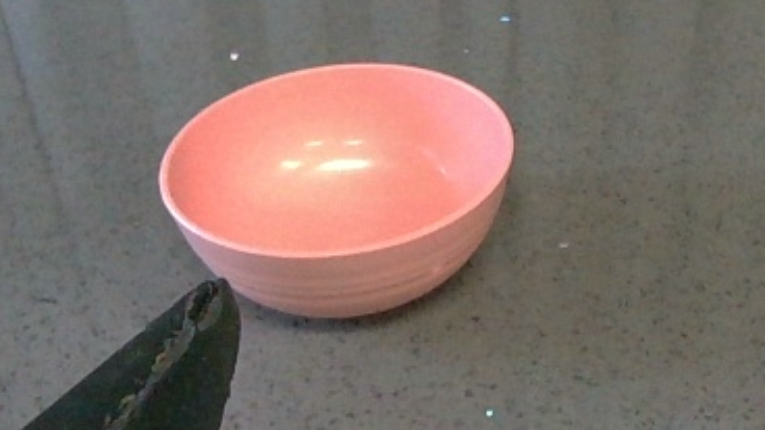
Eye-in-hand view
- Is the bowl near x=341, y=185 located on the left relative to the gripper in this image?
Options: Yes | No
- Yes
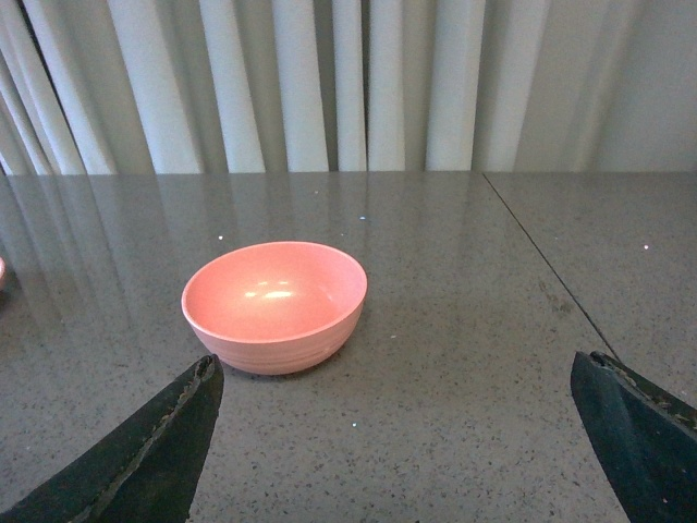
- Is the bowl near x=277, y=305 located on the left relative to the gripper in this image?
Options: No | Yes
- Yes
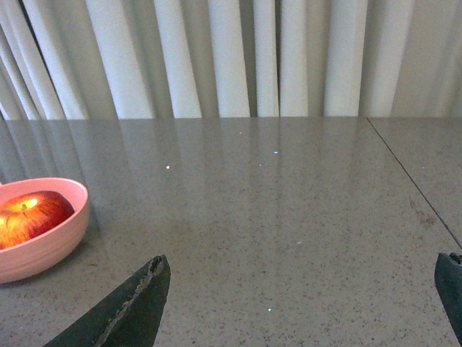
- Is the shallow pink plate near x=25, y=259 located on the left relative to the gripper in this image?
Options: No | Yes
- Yes
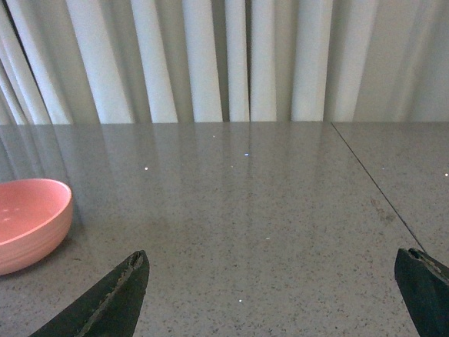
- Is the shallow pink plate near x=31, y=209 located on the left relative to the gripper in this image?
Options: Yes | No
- Yes
